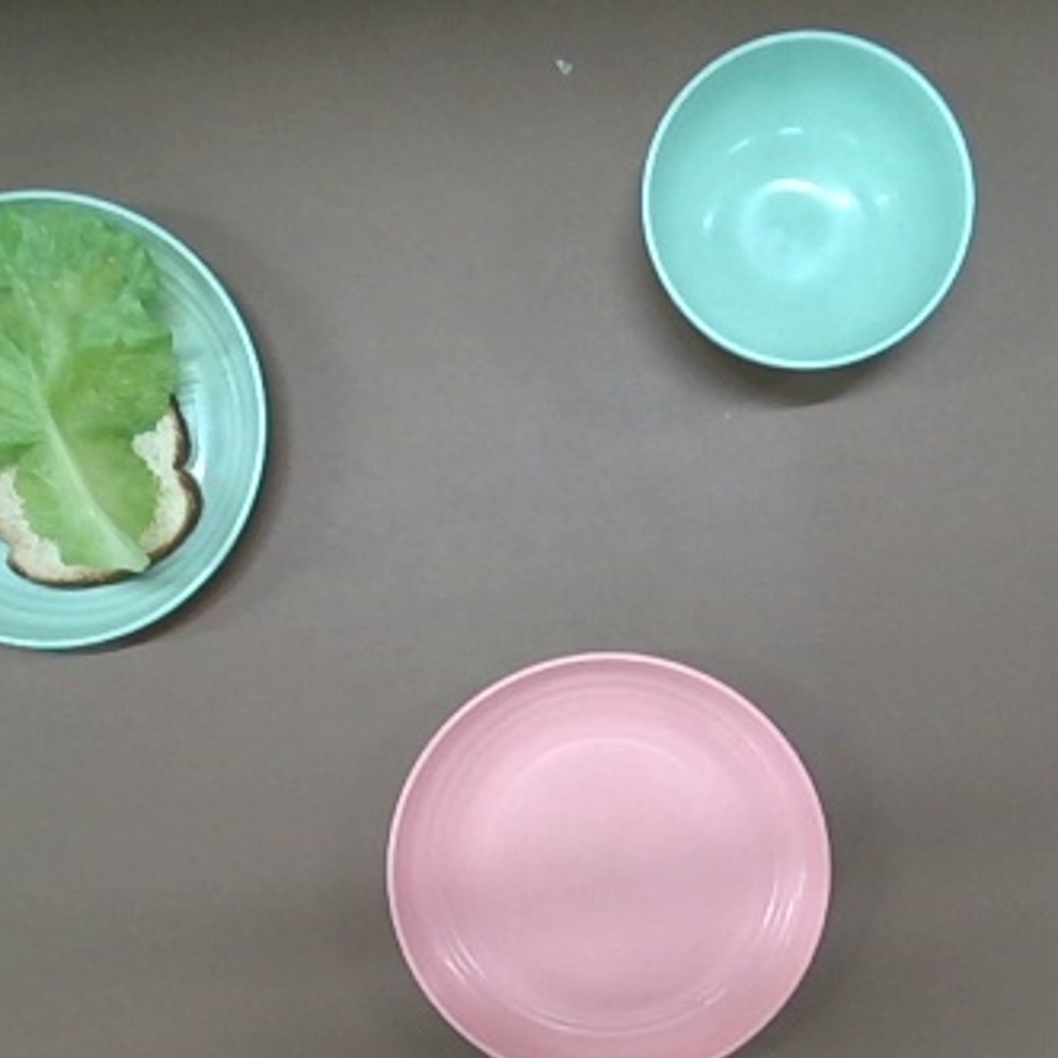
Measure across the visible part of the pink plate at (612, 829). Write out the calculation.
Actual size ≈ 19.9 cm
Opposite edges: (388, 872), (829, 872)
Size in the image = 829 − 388 = 441 px
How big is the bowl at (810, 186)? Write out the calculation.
Actual size ≈ 13.9 cm
Opposite edges: (808, 33), (808, 369)
Size in the image = 369 − 33 = 336 px
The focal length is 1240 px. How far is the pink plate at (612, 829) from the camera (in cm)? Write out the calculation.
Distance = focal length × actual size ÷ size in the image = 1240 × 19.9 ÷ 441 = 56.0 cm
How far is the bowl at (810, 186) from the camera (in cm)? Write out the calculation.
Distance = focal length × actual size ÷ size in the image = 1240 × 13.9 ÷ 336 = 51.3 cm
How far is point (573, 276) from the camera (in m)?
0.562
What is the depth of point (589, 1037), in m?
0.571
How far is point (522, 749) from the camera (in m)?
0.575
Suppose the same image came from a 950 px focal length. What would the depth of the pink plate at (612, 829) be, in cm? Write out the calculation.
Distance = focal length × actual size ÷ size in the image = 950 × 19.9 ÷ 441 = 42.9 cm
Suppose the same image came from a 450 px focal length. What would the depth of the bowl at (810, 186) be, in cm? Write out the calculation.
Distance = focal length × actual size ÷ size in the image = 450 × 13.9 ÷ 336 = 18.6 cm
